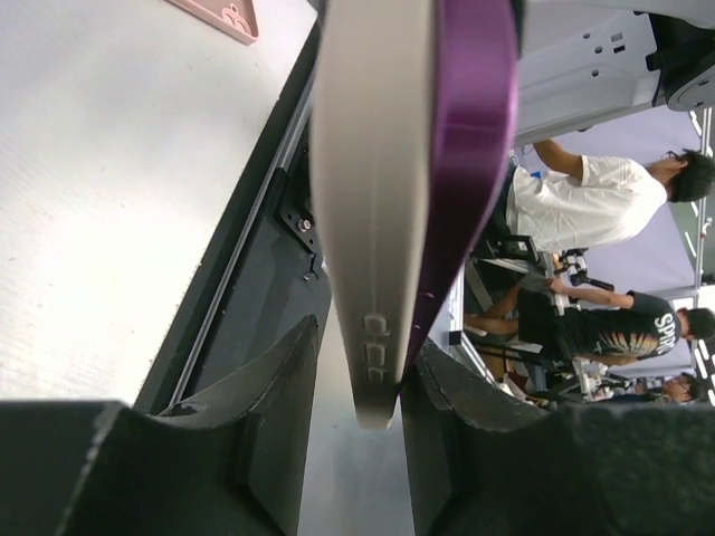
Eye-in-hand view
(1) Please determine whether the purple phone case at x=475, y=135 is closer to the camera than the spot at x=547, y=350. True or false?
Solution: True.
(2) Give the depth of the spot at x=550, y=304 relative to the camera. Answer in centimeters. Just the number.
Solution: 283.6
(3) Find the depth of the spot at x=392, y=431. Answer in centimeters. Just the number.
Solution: 57.8
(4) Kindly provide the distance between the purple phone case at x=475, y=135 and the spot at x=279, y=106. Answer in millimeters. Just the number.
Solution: 476
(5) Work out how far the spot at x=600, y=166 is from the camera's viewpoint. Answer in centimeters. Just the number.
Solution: 175.2
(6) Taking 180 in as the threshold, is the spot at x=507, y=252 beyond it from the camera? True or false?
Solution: False.
